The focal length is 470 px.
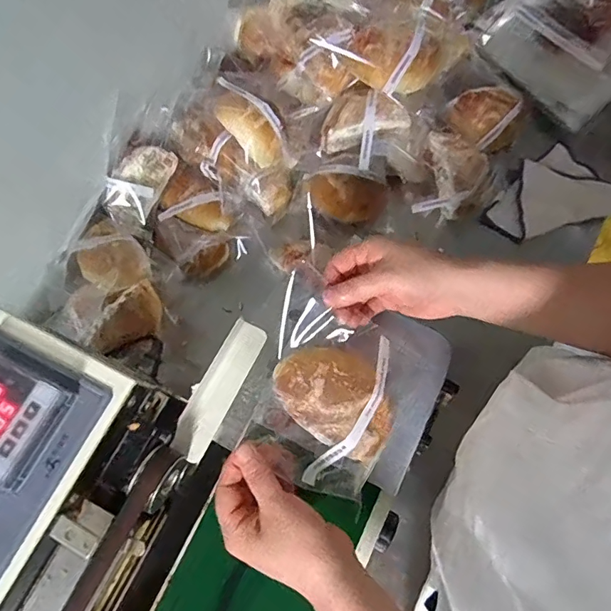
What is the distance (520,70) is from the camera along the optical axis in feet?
2.273

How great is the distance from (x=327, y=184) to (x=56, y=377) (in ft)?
1.302

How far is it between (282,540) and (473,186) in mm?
491

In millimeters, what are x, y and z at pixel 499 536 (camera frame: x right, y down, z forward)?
(115, 137, 281)

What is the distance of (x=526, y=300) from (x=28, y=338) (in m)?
0.388

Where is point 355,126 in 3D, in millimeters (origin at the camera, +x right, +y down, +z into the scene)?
(63, -224, 593)

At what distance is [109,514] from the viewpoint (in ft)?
1.164

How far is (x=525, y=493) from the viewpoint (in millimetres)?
283

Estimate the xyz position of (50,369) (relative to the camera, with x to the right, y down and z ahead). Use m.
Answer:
(-0.189, 0.048, 0.351)

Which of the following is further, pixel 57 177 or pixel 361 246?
pixel 57 177

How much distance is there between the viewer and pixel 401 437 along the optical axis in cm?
44.3

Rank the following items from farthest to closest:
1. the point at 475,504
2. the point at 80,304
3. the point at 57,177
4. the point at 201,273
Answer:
the point at 57,177 → the point at 201,273 → the point at 80,304 → the point at 475,504

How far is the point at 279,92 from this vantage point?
68.1 centimetres

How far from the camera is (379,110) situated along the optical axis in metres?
0.577

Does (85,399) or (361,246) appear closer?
(85,399)

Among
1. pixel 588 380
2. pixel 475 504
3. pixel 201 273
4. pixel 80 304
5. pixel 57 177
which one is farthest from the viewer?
pixel 57 177

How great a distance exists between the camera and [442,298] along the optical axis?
38.4 cm

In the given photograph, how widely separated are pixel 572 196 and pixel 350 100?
0.343 metres

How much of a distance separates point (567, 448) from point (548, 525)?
2.08 inches

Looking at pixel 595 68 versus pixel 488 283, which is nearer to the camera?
pixel 488 283

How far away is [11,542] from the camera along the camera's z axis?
1.068 ft

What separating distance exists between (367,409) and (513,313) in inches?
5.56

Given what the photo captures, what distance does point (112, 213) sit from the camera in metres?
0.581
